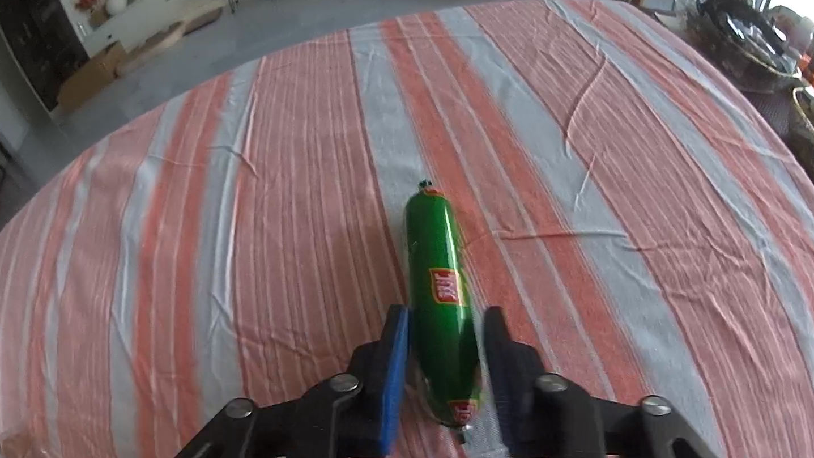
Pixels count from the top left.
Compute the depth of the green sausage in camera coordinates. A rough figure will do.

The depth is 11 cm.

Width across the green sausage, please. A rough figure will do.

The green sausage: about 2 cm.

